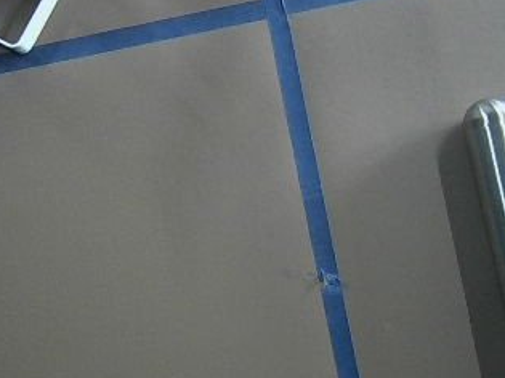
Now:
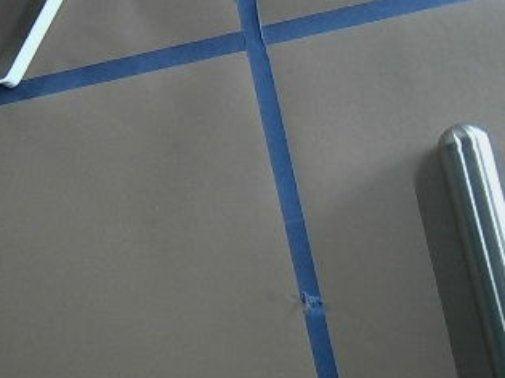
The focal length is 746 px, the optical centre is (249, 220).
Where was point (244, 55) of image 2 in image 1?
[264, 24]
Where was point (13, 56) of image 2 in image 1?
[26, 21]
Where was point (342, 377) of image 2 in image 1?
[359, 357]
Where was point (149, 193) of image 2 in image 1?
[164, 164]
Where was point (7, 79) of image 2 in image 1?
[19, 44]
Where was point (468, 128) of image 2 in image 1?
[496, 103]
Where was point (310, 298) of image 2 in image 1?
[327, 276]
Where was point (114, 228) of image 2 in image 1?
[127, 200]
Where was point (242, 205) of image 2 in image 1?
[260, 179]
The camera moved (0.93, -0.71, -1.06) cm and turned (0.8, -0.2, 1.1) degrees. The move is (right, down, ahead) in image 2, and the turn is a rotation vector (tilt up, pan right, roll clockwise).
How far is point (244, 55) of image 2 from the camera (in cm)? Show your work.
In image 1: (264, 24)
Lens distortion: small
Corrected for the turn = (264, 24) rotated by (-0.8, 0.2, -1.1) degrees = (263, 35)
Disparity in y = 35 - 55 = -20 px
Pixels from centre = 35 - 220 = -185 px
Depth = (focal length * move down - pixels from centre * move ahead) / disparity = (746 * (-0.71) - (-185) * (-1.06)) / (-20) = (-529.66 - 196.1) / (-20) = -725.76 / (-20) = 36.3 cm
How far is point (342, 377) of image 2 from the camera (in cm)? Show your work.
In image 1: (359, 357)
Lens distortion: small
Corrected for the turn = (359, 357) rotated by (-0.8, 0.2, -1.1) degrees = (365, 366)
Disparity in x = 365 - 342 = 23 px
Pixels from centre = 365 - 249 = 116 px
Depth = (focal length * move right - pixels from centre * move ahead) / disparity = (746 * 0.93 - 116 * (-1.06)) / 23 = (693.78 - (-122.96)) / 23 = 816.74 / 23 = 35.5 cm
